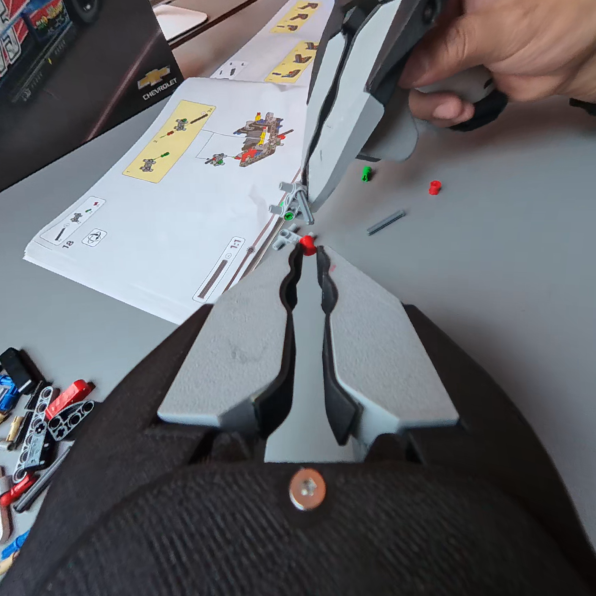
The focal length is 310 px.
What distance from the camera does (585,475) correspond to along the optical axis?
0.133 metres

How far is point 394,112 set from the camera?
156 millimetres

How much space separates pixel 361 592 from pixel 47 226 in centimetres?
33.3

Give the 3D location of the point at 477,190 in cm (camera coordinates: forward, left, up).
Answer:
(21.3, -13.4, 8.1)

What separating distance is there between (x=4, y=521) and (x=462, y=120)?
0.332 m

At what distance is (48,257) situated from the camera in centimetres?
25.2

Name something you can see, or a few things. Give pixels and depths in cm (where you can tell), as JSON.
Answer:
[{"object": "red bush", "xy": [307, 245]}, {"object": "table", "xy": [499, 305], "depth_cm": 17.2}]

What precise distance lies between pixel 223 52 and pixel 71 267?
351mm

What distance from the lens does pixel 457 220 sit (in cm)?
20.5

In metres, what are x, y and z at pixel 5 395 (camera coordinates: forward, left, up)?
(0.194, 0.171, -0.055)

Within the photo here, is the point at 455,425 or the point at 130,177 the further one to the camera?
the point at 130,177

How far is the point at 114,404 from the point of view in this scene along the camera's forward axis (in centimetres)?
7.1

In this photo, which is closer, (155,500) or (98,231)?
(155,500)

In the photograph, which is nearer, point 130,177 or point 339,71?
point 339,71

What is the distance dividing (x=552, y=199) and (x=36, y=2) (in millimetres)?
441

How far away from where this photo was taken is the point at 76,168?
30.9 centimetres

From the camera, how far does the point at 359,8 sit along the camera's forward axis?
0.495ft

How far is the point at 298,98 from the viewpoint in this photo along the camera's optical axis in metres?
0.285
